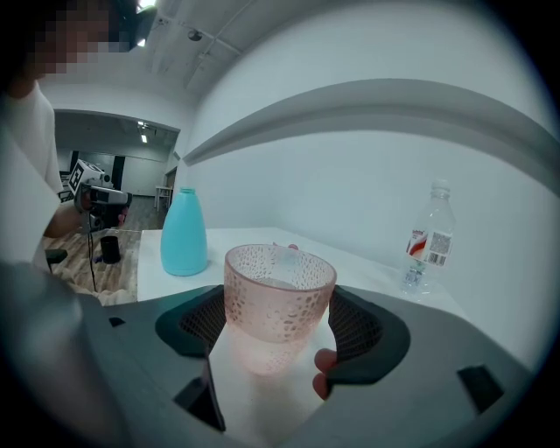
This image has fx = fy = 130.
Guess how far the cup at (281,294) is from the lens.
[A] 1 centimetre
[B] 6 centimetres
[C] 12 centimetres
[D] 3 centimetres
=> [B]
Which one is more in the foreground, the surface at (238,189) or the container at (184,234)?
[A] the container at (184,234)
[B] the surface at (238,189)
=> [A]
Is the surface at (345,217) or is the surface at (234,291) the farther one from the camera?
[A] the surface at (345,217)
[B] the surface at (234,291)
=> [A]
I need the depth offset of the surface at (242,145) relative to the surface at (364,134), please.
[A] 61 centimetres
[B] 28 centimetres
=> [A]
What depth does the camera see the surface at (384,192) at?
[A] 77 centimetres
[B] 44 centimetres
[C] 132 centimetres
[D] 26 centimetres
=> [B]
